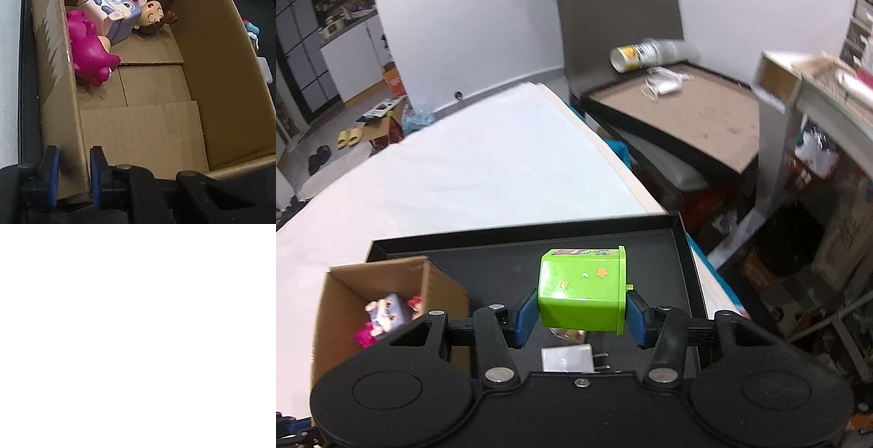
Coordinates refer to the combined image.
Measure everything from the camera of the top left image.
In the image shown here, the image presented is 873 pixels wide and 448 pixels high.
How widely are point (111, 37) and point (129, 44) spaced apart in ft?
0.099

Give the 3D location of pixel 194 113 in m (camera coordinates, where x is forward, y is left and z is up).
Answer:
(0.278, -0.054, -0.002)

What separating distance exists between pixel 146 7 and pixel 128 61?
0.186ft

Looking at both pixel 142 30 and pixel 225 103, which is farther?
pixel 142 30

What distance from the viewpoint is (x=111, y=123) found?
0.796 feet

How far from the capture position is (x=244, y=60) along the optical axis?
0.760 ft

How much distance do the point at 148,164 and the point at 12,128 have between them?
11.5 cm

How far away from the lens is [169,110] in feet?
0.883

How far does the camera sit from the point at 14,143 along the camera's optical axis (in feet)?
0.719

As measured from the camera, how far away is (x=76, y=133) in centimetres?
14.1

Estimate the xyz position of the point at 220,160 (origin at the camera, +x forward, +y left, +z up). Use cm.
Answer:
(25.7, -7.5, -4.3)

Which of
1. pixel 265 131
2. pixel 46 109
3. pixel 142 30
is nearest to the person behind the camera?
pixel 46 109

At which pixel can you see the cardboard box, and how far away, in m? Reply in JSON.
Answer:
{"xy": [243, 64], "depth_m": 0.233}

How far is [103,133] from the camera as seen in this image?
23.7 cm

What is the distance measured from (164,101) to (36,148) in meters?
0.126

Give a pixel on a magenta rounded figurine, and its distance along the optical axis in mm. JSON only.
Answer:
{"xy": [88, 52], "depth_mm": 226}

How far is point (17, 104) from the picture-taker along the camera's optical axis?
230mm

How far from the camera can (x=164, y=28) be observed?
30.8 centimetres

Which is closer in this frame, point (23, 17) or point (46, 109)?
point (46, 109)

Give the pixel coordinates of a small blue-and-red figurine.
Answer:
[252,26]
